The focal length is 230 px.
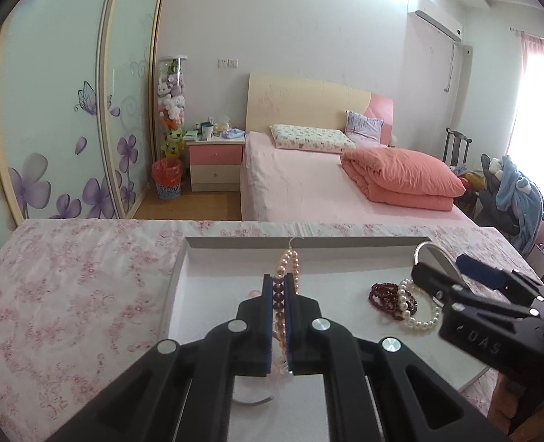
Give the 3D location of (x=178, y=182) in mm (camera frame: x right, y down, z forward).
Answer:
(-763, -313, 1743)

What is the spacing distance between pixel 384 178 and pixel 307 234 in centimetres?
87.7

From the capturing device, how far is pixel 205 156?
1.727 m

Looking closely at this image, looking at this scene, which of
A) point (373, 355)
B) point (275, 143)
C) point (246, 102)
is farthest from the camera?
point (246, 102)

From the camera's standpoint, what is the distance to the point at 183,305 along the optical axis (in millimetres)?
194

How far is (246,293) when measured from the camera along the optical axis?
0.218 meters

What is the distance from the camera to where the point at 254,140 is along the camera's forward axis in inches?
68.82

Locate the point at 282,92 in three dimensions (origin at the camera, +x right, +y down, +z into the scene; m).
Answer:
(0.082, -1.131, 1.779)

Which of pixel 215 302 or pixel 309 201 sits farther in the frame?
pixel 309 201

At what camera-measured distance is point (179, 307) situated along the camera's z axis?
18.5 cm

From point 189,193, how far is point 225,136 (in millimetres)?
566

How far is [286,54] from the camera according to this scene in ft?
5.383

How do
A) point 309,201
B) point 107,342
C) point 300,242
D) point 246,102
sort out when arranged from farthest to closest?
point 246,102 > point 309,201 > point 300,242 > point 107,342

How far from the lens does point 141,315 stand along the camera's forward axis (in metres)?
0.178

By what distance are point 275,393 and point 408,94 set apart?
2.802 meters

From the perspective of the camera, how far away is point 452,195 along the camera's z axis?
42.04 inches

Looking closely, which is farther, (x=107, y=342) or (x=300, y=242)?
(x=300, y=242)

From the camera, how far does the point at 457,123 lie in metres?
2.023

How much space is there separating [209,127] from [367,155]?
125.2 cm

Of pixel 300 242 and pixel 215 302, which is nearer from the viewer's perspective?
pixel 215 302

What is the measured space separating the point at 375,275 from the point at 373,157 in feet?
3.415

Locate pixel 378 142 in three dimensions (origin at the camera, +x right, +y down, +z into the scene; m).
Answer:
(1.034, -0.775, 1.971)

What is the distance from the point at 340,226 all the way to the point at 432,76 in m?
2.880
